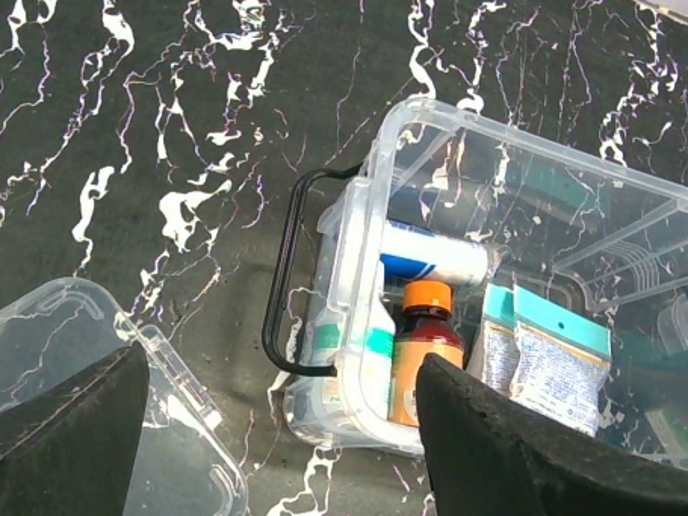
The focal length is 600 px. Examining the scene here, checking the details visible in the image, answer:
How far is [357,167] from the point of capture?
411 millimetres

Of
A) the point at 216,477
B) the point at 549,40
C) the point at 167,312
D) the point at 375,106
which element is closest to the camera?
the point at 216,477

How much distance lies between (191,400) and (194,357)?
0.081 feet

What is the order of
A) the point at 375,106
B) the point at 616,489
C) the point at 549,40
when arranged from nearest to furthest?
the point at 616,489 < the point at 375,106 < the point at 549,40

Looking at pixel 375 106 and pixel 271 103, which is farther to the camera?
pixel 375 106

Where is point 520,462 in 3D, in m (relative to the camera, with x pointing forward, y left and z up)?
(0.085, -0.025, -0.029)

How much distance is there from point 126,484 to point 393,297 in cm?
27.5

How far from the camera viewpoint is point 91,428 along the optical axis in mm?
105

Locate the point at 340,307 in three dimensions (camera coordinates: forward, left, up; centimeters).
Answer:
(25.5, 0.2, -2.2)

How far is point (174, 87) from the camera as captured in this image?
1.282 feet

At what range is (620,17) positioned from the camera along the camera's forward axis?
0.56m

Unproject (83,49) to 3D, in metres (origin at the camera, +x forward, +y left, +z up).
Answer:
(0.378, 0.170, 0.136)

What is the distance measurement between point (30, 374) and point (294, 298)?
15.8 cm

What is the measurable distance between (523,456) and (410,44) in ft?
1.41

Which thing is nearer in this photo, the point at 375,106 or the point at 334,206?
the point at 334,206

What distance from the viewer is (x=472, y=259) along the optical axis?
38.4 cm

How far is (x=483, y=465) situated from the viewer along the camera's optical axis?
100 mm

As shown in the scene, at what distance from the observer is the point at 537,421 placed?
0.330 feet

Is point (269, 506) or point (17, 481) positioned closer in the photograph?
point (17, 481)

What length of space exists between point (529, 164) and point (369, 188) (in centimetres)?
9.7

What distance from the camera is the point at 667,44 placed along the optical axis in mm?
567

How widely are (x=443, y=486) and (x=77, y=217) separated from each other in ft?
0.95

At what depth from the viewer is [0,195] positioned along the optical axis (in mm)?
330
